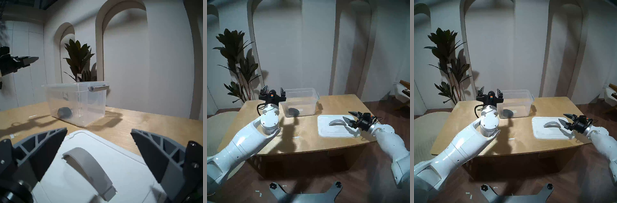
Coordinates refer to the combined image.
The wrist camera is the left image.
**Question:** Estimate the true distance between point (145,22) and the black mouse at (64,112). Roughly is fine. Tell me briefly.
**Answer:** Looks like 1.62 m.

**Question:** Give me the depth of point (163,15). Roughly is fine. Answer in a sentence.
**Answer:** It's 0.95 m away.

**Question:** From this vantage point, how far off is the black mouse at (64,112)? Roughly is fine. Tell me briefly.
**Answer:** About 0.40 m from the camera.

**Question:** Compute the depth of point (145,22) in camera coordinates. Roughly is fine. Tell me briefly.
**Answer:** 1.23 m or so.

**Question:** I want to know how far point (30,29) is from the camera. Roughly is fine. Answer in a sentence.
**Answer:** It's 2.00 m away.

